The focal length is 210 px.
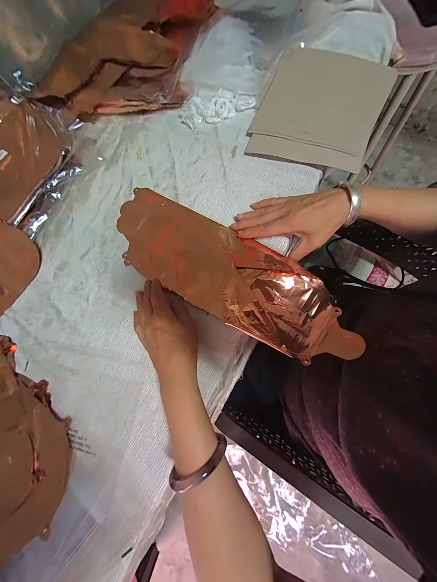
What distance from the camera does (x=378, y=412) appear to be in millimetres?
207

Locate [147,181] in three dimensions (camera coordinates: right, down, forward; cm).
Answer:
(-13.5, -21.0, 40.1)

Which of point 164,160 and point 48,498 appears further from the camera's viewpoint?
point 164,160

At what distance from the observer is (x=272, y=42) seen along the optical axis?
0.43 m

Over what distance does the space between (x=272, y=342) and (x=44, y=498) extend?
360 mm

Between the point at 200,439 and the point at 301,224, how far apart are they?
0.971ft

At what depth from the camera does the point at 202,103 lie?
0.40 m

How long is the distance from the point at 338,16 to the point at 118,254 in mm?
632

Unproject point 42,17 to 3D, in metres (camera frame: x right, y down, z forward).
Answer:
(-0.345, -0.535, 0.409)

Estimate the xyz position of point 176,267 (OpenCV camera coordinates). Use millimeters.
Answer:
(-69, -39, 339)

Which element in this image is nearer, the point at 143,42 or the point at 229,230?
the point at 229,230

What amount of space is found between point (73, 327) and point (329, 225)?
427mm

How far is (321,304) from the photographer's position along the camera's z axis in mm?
317

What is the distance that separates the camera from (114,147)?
1.414 feet

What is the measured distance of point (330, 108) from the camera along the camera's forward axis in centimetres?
41.1

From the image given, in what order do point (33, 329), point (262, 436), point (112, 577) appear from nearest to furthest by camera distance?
point (112, 577) → point (33, 329) → point (262, 436)

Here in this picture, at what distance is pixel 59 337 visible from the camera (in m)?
0.34

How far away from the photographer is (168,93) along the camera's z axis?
1.323 feet

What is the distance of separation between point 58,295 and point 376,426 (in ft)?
1.55

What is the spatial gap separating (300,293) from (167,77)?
0.50m

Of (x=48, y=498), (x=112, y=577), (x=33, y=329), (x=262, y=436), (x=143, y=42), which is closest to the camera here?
(x=112, y=577)

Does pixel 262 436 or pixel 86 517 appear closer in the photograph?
pixel 86 517

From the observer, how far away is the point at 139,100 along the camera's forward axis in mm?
403
